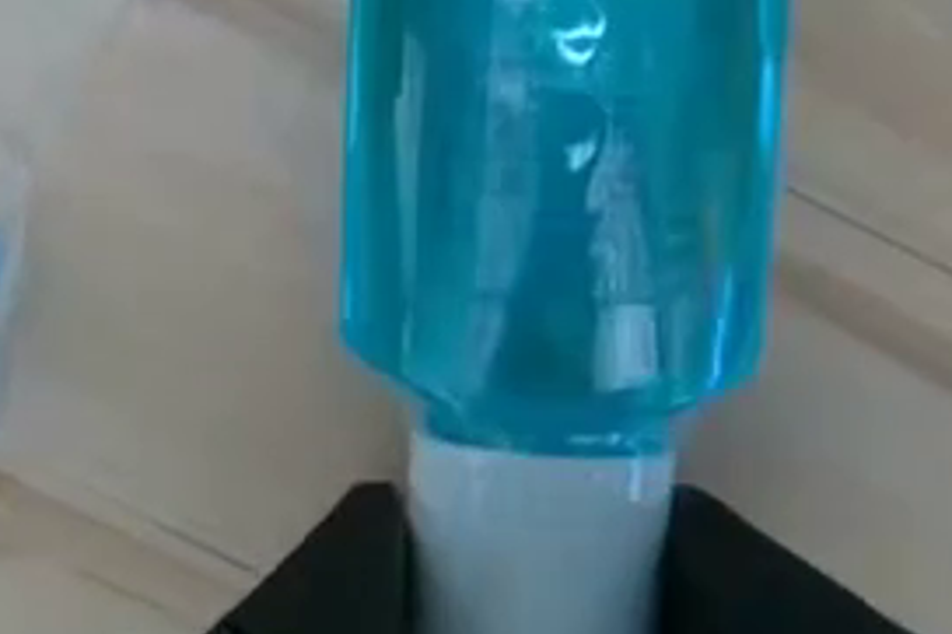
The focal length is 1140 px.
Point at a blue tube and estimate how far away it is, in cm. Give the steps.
Location: (575, 71)
Edge pixels: (346, 183), (775, 209)
Size in pixels = sqrt((775 - 346)^2 + (209 - 183)^2) = 430 px
Actual size ≈ 3.3 cm
Depth = focal length * actual size / size in pixels = 1140 * 3.3 / 430 = 8.7 cm
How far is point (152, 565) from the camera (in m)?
0.11
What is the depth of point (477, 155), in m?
0.08
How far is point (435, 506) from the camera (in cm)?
9.0
